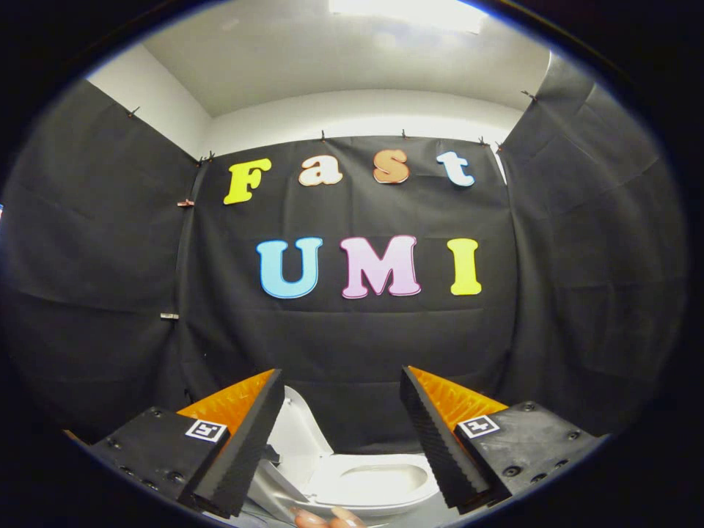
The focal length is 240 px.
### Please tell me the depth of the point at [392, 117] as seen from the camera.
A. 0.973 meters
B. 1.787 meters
B

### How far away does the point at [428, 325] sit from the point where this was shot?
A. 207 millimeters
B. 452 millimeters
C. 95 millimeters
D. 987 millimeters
D

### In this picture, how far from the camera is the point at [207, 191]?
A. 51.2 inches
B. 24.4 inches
A

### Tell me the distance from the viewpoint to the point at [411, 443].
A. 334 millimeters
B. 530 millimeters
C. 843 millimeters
C

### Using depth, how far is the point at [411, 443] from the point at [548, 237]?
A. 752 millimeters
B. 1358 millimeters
B

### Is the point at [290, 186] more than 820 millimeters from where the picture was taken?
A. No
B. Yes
B

